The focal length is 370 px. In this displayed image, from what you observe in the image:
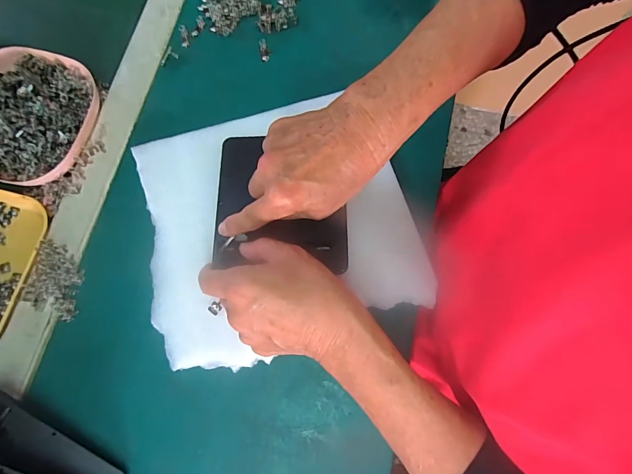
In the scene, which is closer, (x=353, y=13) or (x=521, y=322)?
(x=521, y=322)

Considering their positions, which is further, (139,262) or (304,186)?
(139,262)

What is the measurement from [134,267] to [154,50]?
233 mm

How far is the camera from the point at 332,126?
0.858 feet

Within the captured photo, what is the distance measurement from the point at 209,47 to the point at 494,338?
1.241 feet

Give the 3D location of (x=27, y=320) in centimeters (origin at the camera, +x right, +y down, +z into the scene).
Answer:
(-24.5, 7.1, 30.6)

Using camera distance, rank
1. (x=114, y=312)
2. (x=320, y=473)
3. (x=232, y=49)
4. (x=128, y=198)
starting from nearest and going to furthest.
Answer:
(x=320, y=473) → (x=114, y=312) → (x=128, y=198) → (x=232, y=49)

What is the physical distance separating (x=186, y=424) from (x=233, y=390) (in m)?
0.044

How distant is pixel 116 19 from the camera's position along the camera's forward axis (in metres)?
0.404

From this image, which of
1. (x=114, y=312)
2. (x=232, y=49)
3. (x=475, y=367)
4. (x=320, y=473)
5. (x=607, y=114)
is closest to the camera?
(x=607, y=114)

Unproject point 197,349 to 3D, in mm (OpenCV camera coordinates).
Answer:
(-98, 92, 300)

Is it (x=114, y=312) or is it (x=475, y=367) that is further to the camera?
(x=114, y=312)

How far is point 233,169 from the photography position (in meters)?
0.344

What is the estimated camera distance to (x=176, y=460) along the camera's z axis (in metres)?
0.282

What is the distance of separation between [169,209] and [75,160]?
10.8 cm

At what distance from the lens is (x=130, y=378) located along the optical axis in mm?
292

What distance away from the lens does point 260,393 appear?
0.985 ft

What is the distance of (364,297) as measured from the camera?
316mm

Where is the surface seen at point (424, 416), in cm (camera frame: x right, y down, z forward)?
(6.9, 11.4, 23.5)

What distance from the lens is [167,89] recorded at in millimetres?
380

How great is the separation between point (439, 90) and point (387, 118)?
41mm

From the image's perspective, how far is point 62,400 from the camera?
0.285 meters

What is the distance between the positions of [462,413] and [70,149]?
0.395 metres
